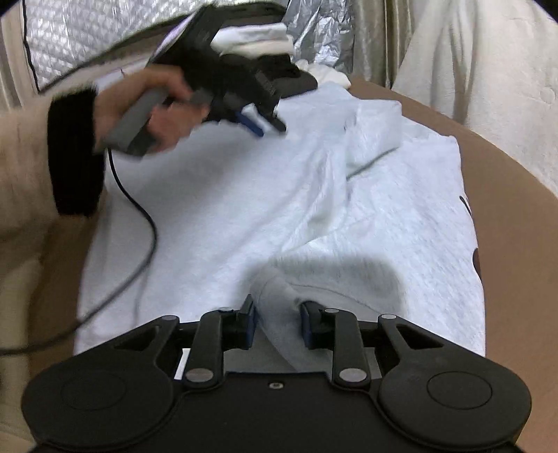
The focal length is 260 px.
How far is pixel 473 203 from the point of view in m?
0.21

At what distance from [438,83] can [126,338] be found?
85.7 centimetres

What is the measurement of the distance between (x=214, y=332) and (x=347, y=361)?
43 millimetres

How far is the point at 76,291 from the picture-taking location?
18.4cm

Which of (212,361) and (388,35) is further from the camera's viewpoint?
(388,35)

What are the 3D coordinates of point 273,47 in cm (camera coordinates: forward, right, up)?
(39.6, 0.0, 38.0)

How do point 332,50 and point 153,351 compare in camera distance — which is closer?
point 153,351

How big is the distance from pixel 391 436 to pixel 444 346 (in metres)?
0.04

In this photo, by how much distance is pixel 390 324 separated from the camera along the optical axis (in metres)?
0.08

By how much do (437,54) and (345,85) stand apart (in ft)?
1.26

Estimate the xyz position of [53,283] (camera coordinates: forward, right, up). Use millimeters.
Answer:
(191, -225, -41)

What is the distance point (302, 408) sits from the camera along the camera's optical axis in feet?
0.15

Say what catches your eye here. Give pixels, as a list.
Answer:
- black cable (154, 233)
- garment (314, 195)

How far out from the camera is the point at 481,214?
0.648 feet

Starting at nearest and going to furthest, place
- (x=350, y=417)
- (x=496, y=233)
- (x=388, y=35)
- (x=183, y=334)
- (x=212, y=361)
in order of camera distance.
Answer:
(x=350, y=417), (x=212, y=361), (x=183, y=334), (x=496, y=233), (x=388, y=35)

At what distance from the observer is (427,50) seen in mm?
508

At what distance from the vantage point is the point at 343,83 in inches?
17.79

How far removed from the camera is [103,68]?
74.3cm
